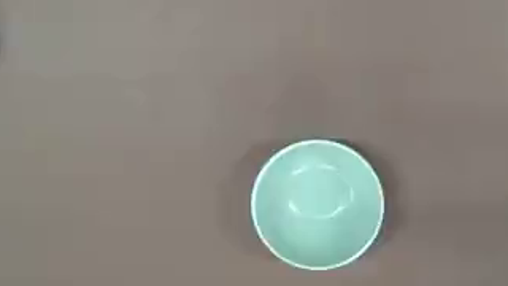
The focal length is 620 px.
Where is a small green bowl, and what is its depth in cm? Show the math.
Location: (318, 193)
Endpoints: (251, 204), (383, 204)
Size in the image = 383 - 251 = 132 px
Physical size ≈ 12.4 cm
Distance from the camera = focal length · physical size / size in the image = 620 · 12.4 / 132 = 58.2 cm
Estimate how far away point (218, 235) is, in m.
0.621
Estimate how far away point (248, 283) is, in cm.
62.7
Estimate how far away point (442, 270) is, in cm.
62.4
